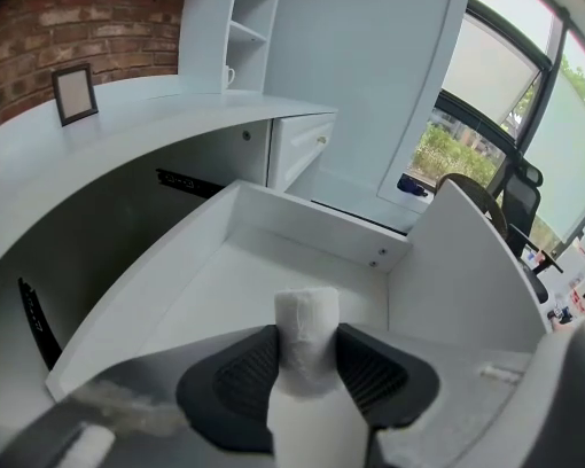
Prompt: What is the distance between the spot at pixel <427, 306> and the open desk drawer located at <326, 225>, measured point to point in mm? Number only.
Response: 163

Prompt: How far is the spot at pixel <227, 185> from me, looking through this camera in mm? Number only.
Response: 294

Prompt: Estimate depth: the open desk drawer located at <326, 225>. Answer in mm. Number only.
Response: 246

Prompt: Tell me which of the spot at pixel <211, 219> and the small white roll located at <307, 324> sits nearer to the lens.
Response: small white roll located at <307, 324>

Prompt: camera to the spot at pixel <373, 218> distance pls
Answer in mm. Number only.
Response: 1180

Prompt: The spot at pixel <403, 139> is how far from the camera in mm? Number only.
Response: 799

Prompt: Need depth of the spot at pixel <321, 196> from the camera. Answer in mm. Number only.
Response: 1213

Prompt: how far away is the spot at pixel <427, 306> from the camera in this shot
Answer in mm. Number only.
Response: 141

